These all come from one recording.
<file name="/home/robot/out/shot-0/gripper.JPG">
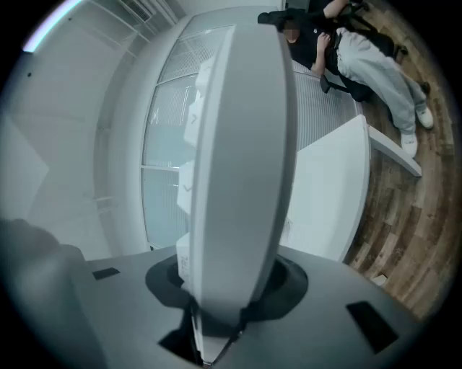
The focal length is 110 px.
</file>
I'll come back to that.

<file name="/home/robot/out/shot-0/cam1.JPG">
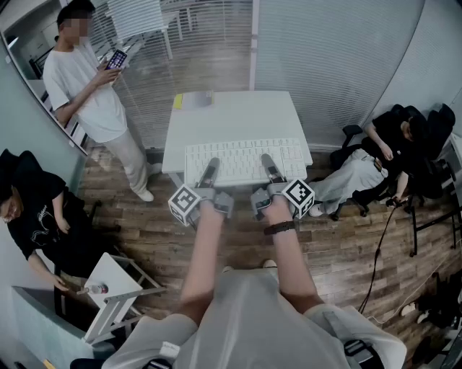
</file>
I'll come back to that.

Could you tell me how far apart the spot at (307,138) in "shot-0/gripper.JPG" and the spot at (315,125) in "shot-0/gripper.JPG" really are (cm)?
Estimated: 18.4 centimetres.
